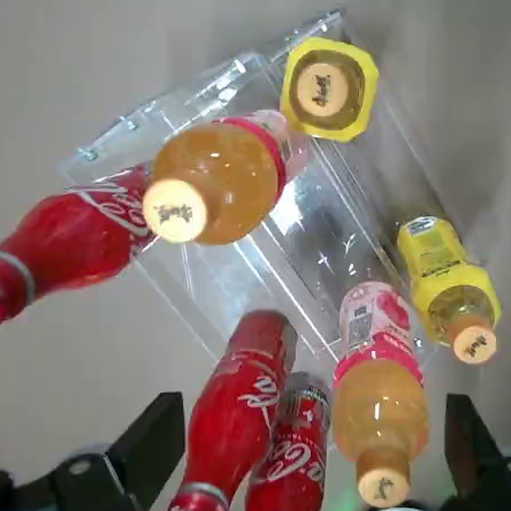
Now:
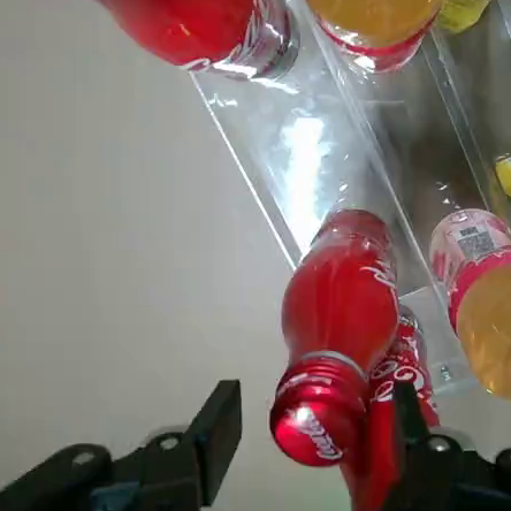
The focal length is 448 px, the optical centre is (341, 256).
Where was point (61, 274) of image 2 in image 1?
[46, 349]
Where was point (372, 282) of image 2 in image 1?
[245, 410]
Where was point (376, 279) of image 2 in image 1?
[249, 405]
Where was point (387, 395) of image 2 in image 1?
[277, 473]
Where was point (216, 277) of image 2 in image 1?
[180, 339]
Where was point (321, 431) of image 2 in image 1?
out of view
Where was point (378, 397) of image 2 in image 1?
[269, 477]
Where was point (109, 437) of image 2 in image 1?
hidden
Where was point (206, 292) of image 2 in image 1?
[173, 352]
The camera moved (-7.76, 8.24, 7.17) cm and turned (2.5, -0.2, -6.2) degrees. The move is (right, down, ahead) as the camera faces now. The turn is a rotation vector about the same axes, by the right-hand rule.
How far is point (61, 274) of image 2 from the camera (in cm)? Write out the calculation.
Match in image 1: (46, 349)
Lens distortion: small
Corrected for the turn = (46, 349) rotated by (-2.5, 0.2, 6.2) degrees = (36, 337)
Shift in y = 337 - 274 = 63 px
Pixels from centre = 337 - 256 = 81 px
Depth = (focal length · move down - pixels from centre · move ahead) / shift = (448 · 8.24 - 81 · 7.17) / 63 = (3691.52 - 580.77) / 63 = 3110.75 / 63 = 49.4 cm
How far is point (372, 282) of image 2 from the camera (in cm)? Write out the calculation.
Match in image 1: (245, 410)
Lens distortion: small
Corrected for the turn = (245, 410) rotated by (-2.5, 0.2, 6.2) degrees = (228, 421)
Shift in x = 228 - 372 = -144 px
Pixels from centre = 228 - 341 = -113 px
Depth = (focal length · move right - pixels from centre · move ahead) / shift = (448 · (-7.76) - (-113) · 7.17) / (-144) = (-3476.48 - (-810.21)) / (-144) = -2666.27 / (-144) = 18.5 cm
